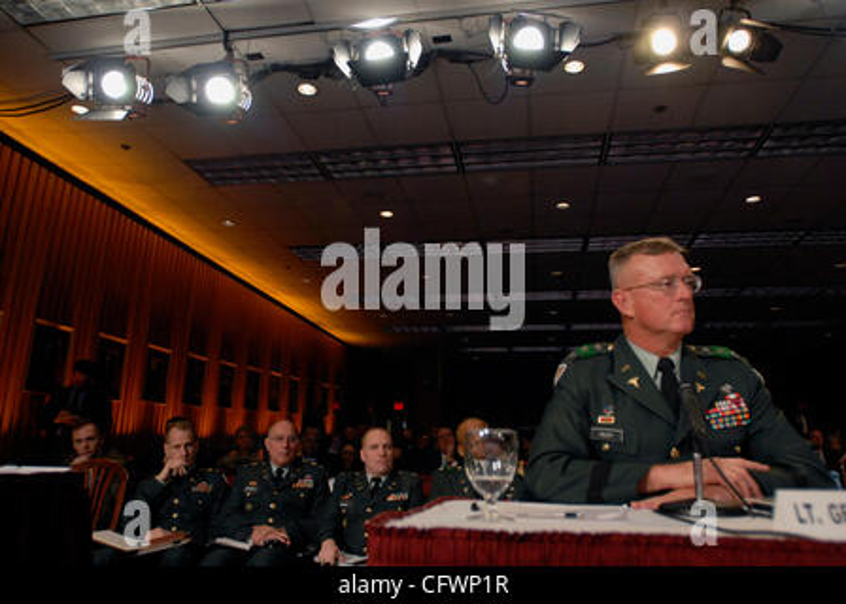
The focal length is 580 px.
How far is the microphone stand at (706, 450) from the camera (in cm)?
96.2
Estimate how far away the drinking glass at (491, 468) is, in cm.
98.5
